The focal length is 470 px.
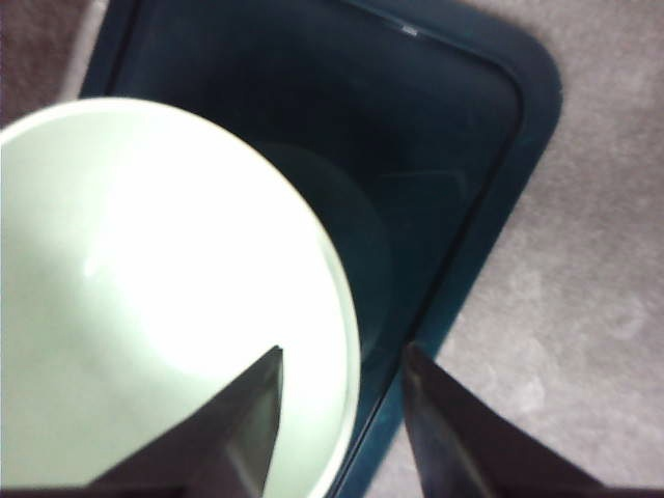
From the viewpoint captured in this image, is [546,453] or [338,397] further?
[338,397]

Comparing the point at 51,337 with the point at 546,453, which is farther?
the point at 51,337

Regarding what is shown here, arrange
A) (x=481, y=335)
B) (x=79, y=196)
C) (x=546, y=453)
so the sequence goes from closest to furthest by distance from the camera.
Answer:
(x=546, y=453), (x=79, y=196), (x=481, y=335)

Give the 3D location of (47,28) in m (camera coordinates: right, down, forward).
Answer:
(-0.115, -0.086, 0.183)

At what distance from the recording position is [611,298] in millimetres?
160

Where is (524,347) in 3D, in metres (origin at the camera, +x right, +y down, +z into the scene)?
(0.065, 0.035, 0.167)

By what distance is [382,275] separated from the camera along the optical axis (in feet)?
0.556

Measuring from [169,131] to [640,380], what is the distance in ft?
0.563

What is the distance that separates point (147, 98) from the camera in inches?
6.96

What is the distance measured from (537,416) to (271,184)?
0.418 ft

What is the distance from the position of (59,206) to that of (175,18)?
0.079m

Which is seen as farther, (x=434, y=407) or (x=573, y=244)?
(x=573, y=244)

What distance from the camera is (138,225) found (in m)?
0.163

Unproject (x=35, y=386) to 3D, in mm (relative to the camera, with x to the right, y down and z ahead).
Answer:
(-105, 48, 162)

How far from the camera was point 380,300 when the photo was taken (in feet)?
0.560

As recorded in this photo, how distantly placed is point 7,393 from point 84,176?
7.7 cm

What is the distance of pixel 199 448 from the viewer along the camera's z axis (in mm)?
77

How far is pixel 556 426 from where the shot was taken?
16.8cm

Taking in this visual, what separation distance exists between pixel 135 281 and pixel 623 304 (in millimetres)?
172

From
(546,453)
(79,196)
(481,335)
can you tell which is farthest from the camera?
(481,335)

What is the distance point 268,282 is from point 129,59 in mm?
99

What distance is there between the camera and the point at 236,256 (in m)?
0.166

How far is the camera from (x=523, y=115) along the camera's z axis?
0.152 meters
